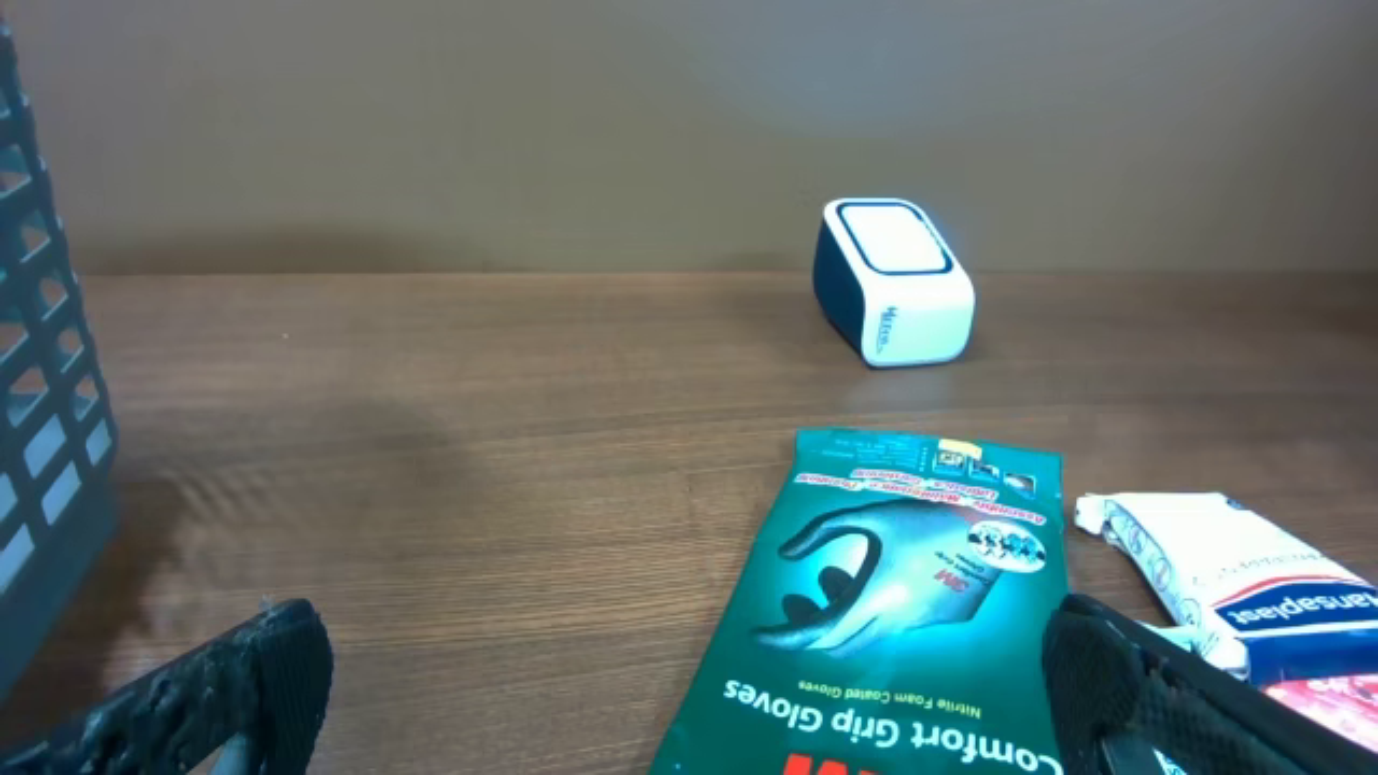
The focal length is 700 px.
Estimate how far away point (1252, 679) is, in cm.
25.6
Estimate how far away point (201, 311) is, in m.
0.496
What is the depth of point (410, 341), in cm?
48.3
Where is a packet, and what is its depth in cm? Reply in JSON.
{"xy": [873, 668], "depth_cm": 25.8}
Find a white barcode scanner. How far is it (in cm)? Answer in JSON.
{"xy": [892, 283], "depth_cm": 47.9}
